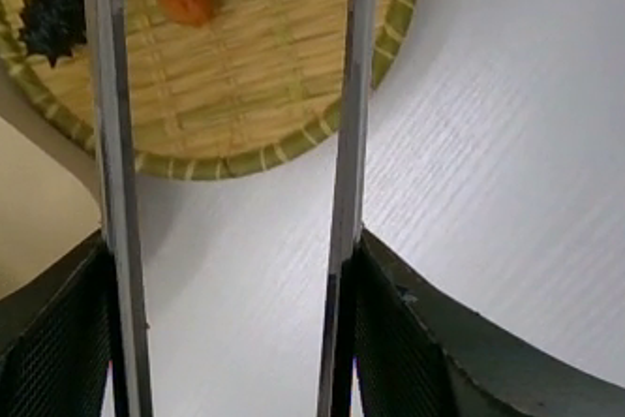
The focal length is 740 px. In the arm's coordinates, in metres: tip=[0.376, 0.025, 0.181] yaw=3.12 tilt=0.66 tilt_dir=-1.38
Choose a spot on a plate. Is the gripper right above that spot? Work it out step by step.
Plate: pixel (233, 96)
Where the gripper would land: (295, 108)
Gap right in the picture ≈ -0.026 m
Gap up in the picture ≈ 0.002 m
Picture right, in the arm's axes = (cos(yaw), sin(yaw)) = (cos(3.12), sin(3.12)) = (-1.000, 0.022)
Picture up, in the arm's axes = (-sin(yaw), cos(yaw)) = (-0.022, -1.000)
Move = gap right × picture right + gap up × picture up = -0.026 × (-1.000, 0.022) + 0.002 × (-0.022, -1.000) = (0.026, -0.003) m
Goal = tip + move = (0.376, 0.025) + (0.026, -0.003) = (0.402, 0.022) m
Length of the move = √(0.026² + (-0.003)²) = 0.026 m
Lined up (within 0.02 m)? 0.026 ≥ 0.02, so no
